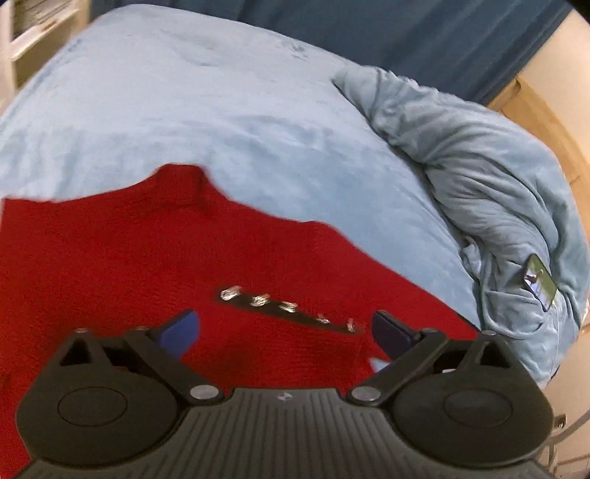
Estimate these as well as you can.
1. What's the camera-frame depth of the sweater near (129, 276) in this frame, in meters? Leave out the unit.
0.240
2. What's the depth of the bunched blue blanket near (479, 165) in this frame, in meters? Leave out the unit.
0.499
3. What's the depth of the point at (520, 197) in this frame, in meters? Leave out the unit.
0.458
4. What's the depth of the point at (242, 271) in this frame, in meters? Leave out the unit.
0.305
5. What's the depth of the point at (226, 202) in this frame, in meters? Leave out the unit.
0.341
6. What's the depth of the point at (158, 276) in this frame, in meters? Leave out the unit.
0.256
